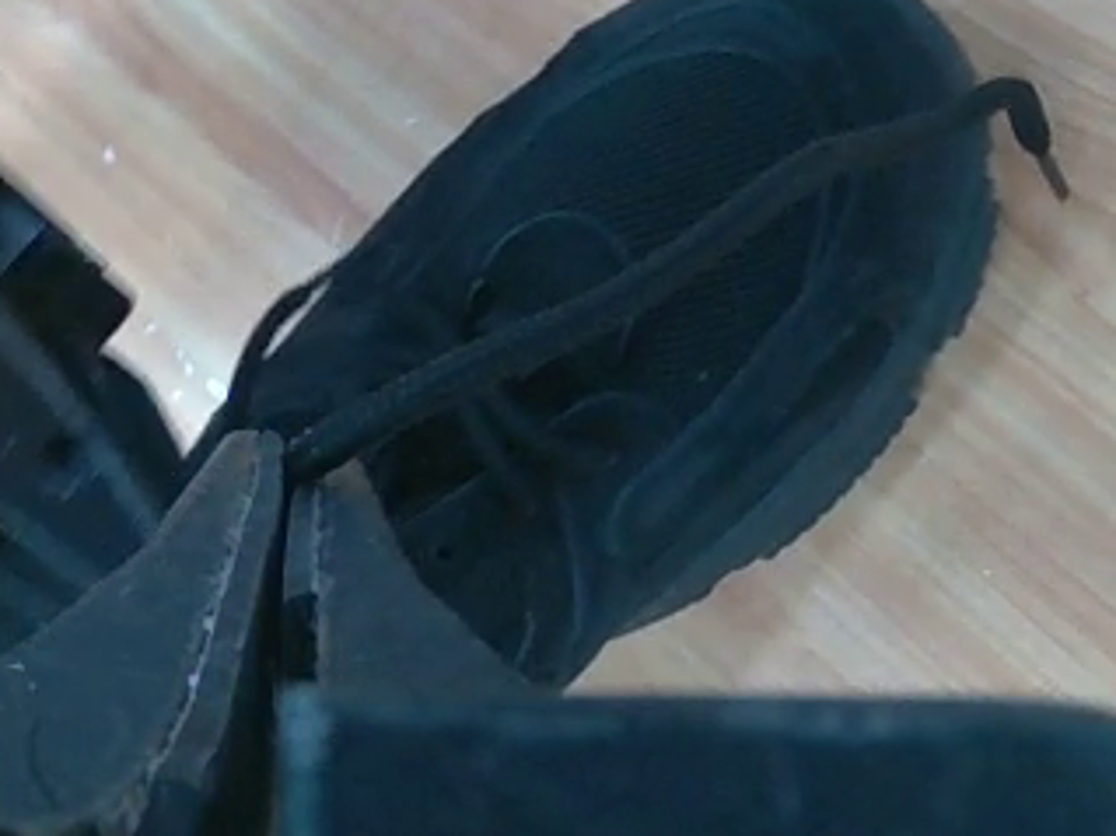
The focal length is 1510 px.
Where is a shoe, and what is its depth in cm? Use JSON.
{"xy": [631, 323], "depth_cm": 25.1}
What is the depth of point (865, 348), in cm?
25.7
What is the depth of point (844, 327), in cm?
25.0
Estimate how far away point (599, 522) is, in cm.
25.3
